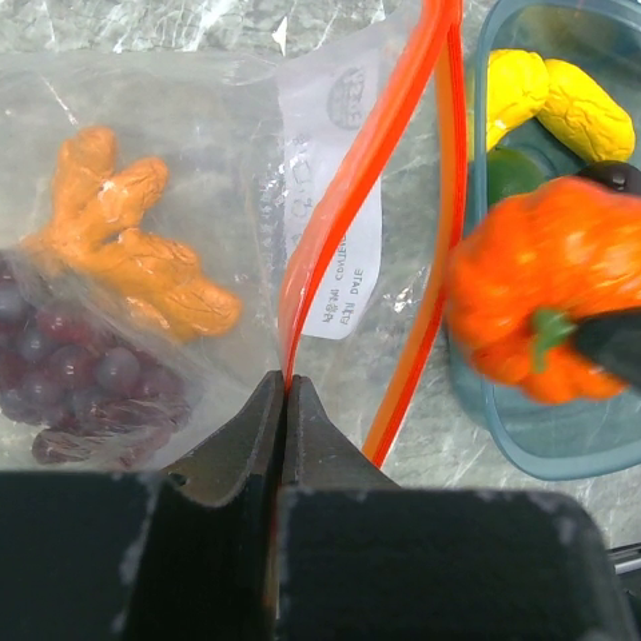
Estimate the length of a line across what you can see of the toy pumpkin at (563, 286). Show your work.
True size ~ 7.6 cm
Opposite edges: (492, 380), (632, 196)
Size in pixels = sqrt((632 - 492)**2 + (380 - 196)**2) = 231 px
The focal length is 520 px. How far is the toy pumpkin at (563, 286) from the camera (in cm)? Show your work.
Distance from the camera = focal length * true size / size in pixels = 520 * 7.6 / 231 = 17.1 cm
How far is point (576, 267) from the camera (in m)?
0.160
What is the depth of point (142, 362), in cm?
29.4
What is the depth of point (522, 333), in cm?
17.6
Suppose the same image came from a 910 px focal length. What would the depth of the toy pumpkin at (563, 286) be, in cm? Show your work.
Distance from the camera = focal length * true size / size in pixels = 910 * 7.6 / 231 = 29.9 cm
